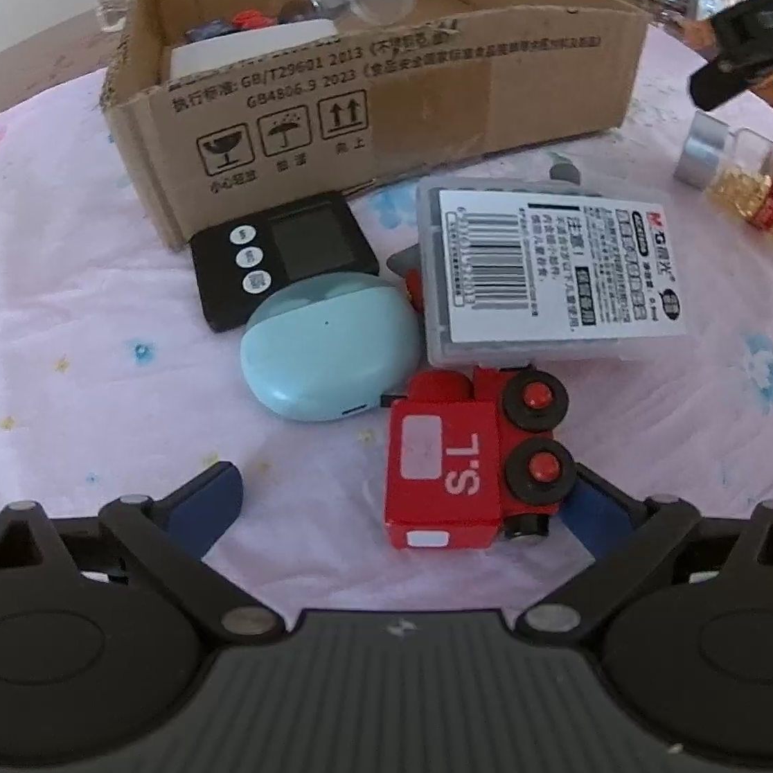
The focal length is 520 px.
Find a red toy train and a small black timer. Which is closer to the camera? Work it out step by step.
Red toy train: at (477, 467), depth ~ 12.8 cm
Small black timer: at (251, 257), depth ~ 19.3 cm
Comparison: 12.8 < 19.3
Closer: red toy train
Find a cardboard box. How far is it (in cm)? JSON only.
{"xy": [508, 54], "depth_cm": 19.1}
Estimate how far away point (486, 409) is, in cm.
13.6
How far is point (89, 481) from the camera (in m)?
0.149
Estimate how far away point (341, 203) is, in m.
0.211
